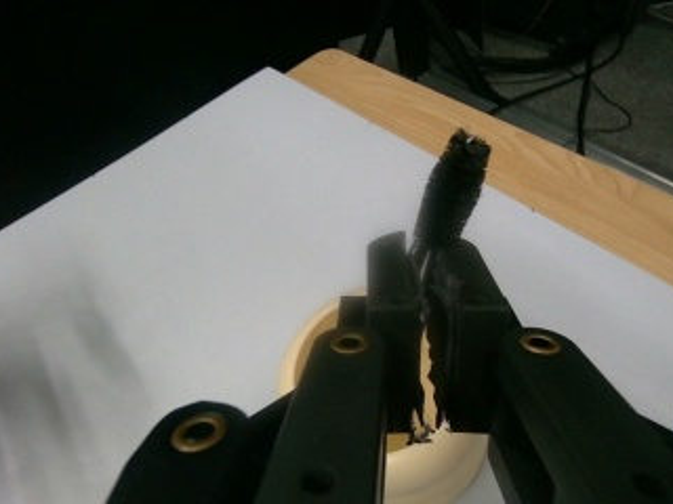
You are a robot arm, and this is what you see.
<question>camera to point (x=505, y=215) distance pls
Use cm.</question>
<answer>I'd estimate 36.4cm.</answer>
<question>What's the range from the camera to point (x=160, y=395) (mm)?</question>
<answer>Its depth is about 344mm.</answer>
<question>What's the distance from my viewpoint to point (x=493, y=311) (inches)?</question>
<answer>About 3.0in from the camera.</answer>
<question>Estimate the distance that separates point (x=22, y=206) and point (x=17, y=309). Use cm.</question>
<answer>It's about 24.8cm.</answer>
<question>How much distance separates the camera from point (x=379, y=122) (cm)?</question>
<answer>The camera is 50.6cm from point (x=379, y=122).</answer>
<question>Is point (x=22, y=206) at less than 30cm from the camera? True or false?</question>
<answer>False</answer>
